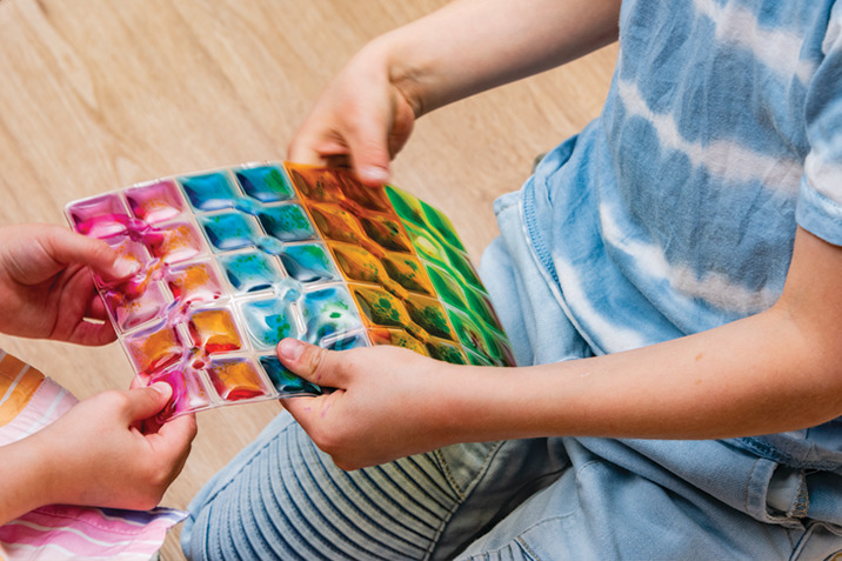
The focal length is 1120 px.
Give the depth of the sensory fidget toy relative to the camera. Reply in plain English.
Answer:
It's about 26.5 inches away.
